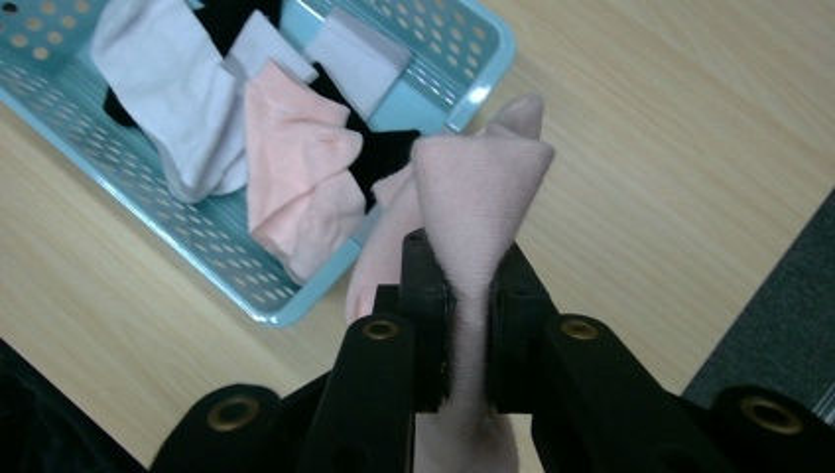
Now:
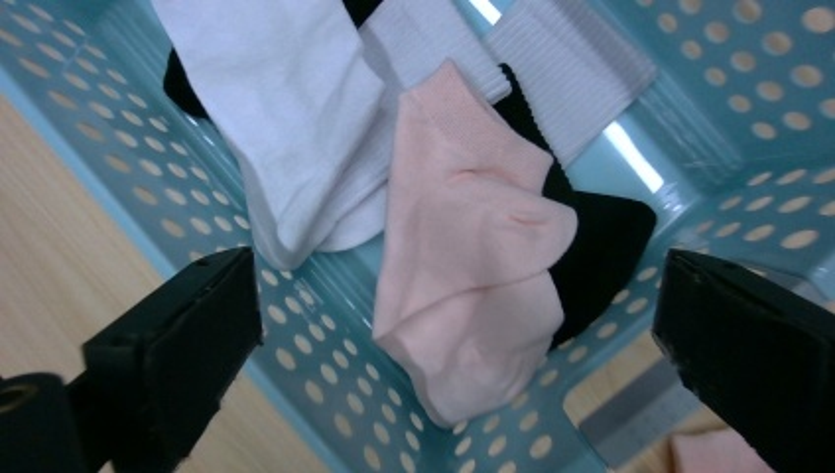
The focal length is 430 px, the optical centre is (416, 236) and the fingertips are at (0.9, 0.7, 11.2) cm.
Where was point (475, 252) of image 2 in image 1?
[303, 167]
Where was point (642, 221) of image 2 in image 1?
[411, 138]
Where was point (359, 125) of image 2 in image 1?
[223, 104]
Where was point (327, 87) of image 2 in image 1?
[205, 88]
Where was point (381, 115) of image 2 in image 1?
[238, 99]
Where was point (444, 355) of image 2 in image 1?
[295, 238]
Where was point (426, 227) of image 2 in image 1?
[271, 157]
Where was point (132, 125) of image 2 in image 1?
[81, 133]
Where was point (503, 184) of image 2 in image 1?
[314, 124]
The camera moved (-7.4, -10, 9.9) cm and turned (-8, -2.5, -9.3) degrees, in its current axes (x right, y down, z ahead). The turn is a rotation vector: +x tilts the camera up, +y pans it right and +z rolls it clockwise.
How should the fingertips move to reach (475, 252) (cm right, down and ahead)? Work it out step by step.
Match in image 1: (303, 167)
Lens distortion: small
Corrected for the turn = (303, 167) rotated by (8, 2.5, 9.3) degrees = (337, 88)
Parallax in y = 88 − 252 = -164 px
Pixels from centre = 88 − 236 = -148 px
Depth = (focal length × move down − pixels from centre × move ahead) ÷ parallax = (430 × (-10) − (-148) × 9.9) ÷ (-164) = (-4300 − (-1465.2)) ÷ (-164) = -2834.8 ÷ (-164) = 17.3 cm
Right of the camera = (x − centre x) × depth ÷ focal length = (475 − 416) × 17.3 ÷ 430 = 2.4 cm
Down from the camera = (y − centre y) × depth ÷ focal length = (252 − 236) × 17.3 ÷ 430 = 0.6 cm
From the fingertips = (right, down, depth) − fingertips = (2.4, 0.6, 17.3) − (0.9, 0.7, 11.2) = (1.5, -0.1, 6.1) cm
Would closing now pinch that exact spot? no
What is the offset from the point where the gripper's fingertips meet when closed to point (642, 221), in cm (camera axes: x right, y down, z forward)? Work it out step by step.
Match in image 1: (411, 138)
Lens distortion: small
Corrected for the turn = (411, 138) rotated by (8, 2.5, 9.3) degrees = (452, 74)
Parallax in x = 452 − 642 = -190 px
Pixels from centre = 452 − 416 = 36 px
Depth = (focal length × move right − pixels from centre × move ahead) ÷ parallax = (430 × (-7.4) − 36 × 9.9) ÷ (-190) = (-3182 − 356.4) ÷ (-190) = -3538.4 ÷ (-190) = 18.6 cm
Right of the camera = (x − centre x) × depth ÷ focal length = (642 − 416) × 18.6 ÷ 430 = 9.8 cm
Down from the camera = (y − centre y) × depth ÷ focal length = (221 − 236) × 18.6 ÷ 430 = -0.6 cm
From the fingertips = (right, down, depth) − fingertips = (9.8, -0.6, 18.6) − (0.9, 0.7, 11.2) = (8.9, -1.3, 7.4) cm
Would closing now pinch that exact spot? no
